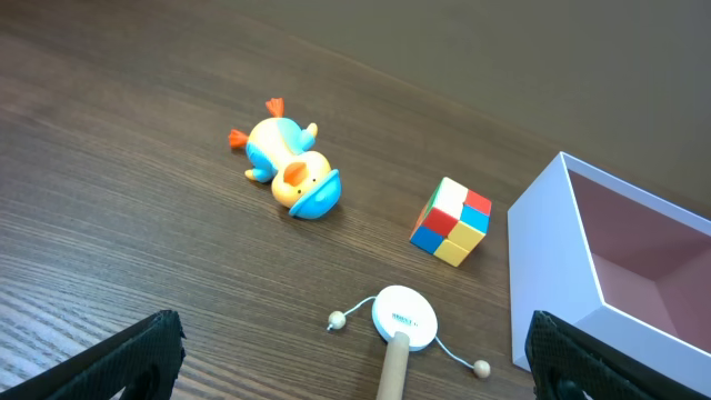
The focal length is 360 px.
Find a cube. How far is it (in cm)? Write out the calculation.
Position in the image: (450, 229)
Opposite edges: (435, 255), (471, 191)
Size in the image = √((471 − 435)² + (255 − 191)²) = 73 px
Real size ≈ 6.7 cm
Depth = focal length × real size / size in the image = 360 × 6.7 / 73 = 33.0 cm
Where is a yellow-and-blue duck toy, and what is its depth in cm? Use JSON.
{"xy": [297, 170], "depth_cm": 28.4}
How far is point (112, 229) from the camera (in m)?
0.248
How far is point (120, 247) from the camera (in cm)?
24.1
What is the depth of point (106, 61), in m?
0.376
